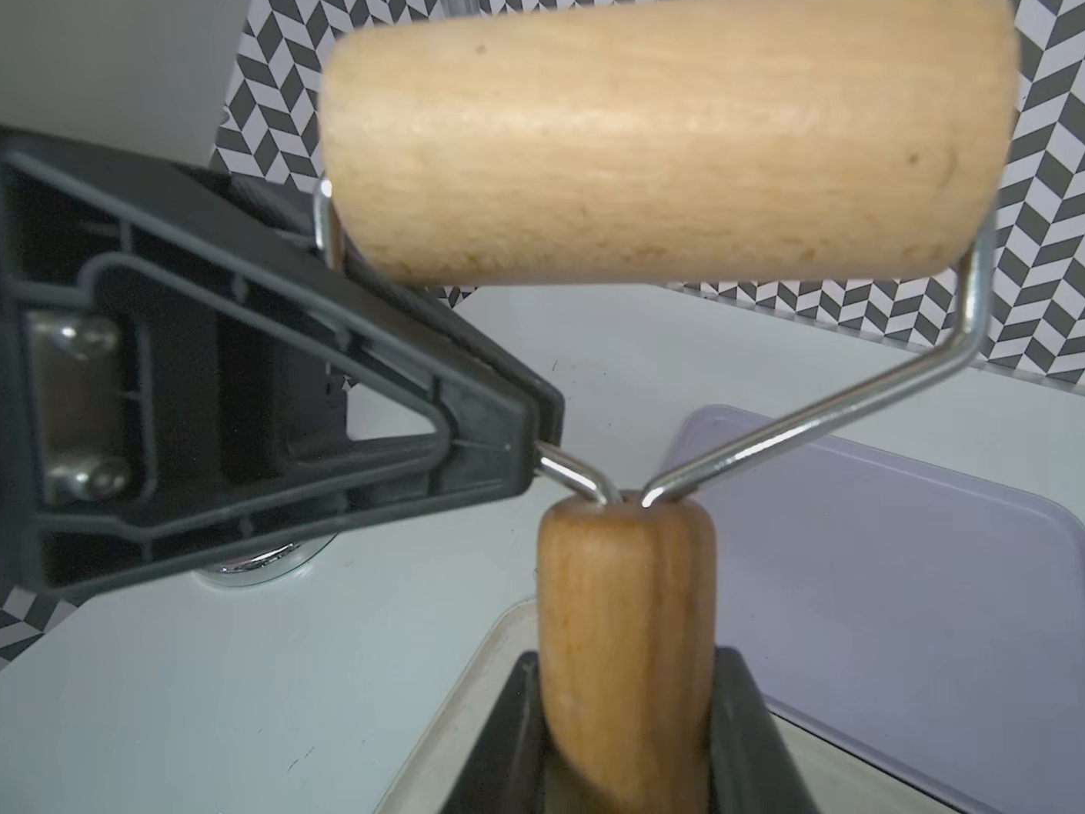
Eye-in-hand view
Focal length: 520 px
how long the wooden roller @ (782, 132) in real life
Use m. No need to be exact. 0.09
Depth check: which is nearer the camera, the wooden roller @ (782, 132) or the beige tray @ (853, 786)? wooden roller
